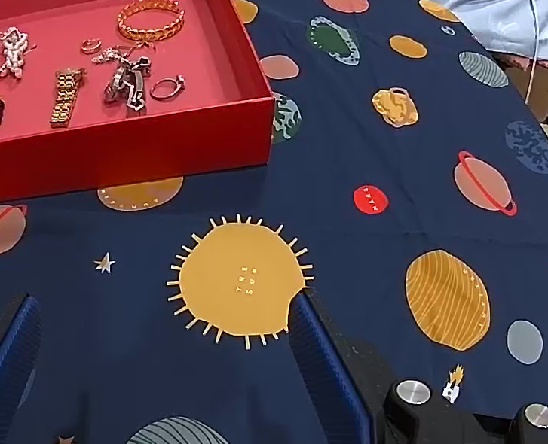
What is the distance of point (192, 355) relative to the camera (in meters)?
0.204

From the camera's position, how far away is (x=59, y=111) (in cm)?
28.2

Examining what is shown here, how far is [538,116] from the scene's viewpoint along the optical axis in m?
0.622

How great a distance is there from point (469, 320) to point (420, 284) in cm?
3.4

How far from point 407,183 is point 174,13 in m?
0.243

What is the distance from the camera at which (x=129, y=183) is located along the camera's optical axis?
0.254 meters

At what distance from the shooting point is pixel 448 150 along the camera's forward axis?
11.64 inches

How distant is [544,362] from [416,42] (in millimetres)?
277

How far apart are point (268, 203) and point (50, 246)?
12.1cm

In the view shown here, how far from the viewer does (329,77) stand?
1.076ft

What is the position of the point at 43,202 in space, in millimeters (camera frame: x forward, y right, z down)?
(242, -130, -10)

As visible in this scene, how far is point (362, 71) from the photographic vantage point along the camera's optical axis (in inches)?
13.22

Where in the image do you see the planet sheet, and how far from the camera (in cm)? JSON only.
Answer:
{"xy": [237, 272], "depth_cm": 23.0}

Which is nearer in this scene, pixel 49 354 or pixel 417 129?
pixel 49 354

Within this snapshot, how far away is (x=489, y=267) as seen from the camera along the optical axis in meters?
0.245

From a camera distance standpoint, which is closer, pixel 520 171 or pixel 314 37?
pixel 520 171

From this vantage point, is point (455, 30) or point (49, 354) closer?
point (49, 354)

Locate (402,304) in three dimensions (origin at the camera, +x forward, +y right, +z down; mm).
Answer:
(228, 66, 41)
